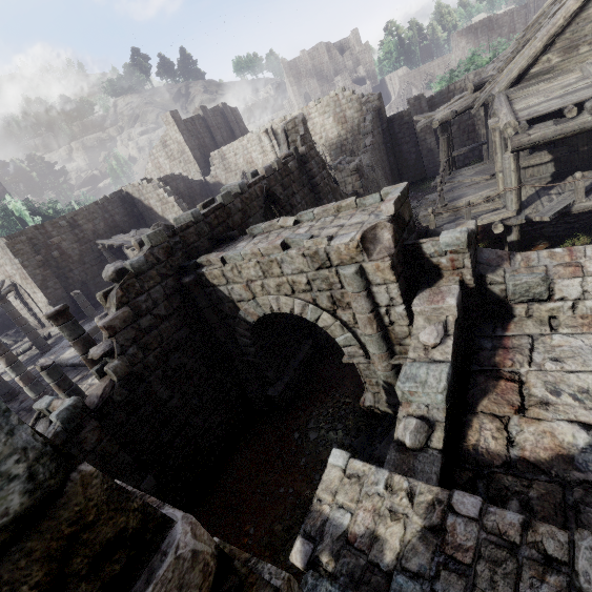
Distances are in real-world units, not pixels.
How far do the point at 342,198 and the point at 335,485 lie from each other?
16.5 m

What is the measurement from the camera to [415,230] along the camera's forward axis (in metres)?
7.40

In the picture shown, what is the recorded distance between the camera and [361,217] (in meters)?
6.91

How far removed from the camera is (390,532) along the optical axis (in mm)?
3455

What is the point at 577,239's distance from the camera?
11.5 meters

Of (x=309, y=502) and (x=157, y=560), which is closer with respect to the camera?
(x=157, y=560)

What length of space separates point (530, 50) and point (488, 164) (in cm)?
576

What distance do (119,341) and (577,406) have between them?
8296 millimetres

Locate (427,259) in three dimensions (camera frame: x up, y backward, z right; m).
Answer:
(0.72, -6.53, 2.57)

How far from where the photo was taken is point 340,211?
7.89m

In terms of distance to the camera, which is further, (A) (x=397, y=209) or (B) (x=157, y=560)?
(A) (x=397, y=209)

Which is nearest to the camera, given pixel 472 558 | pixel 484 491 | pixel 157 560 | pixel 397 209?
pixel 157 560

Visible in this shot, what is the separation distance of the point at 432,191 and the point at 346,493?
24351 mm

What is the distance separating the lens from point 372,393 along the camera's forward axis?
26.8 ft

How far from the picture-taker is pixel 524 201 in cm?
1094

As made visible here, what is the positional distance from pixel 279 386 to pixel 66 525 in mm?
9126

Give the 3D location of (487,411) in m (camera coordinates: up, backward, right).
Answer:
(-1.80, -5.17, 3.00)

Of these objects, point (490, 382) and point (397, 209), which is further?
point (397, 209)

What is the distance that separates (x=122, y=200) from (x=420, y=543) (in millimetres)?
32235

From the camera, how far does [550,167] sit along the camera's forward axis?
11.3 m

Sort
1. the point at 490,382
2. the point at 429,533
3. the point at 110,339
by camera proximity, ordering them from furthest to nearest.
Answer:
the point at 110,339
the point at 490,382
the point at 429,533

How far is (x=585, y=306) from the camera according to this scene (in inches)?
234

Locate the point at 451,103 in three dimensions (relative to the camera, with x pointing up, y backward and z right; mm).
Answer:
(9543, -16691, 7736)
